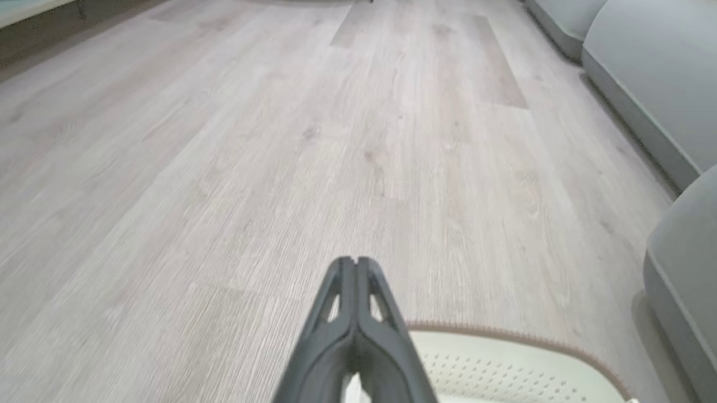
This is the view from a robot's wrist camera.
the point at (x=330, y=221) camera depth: 32.2 in.
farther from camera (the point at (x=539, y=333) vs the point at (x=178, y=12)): The point at (x=178, y=12).
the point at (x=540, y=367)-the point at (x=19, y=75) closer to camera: The point at (x=540, y=367).
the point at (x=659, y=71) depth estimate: 44.9 in.
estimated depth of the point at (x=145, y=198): 32.2 in.
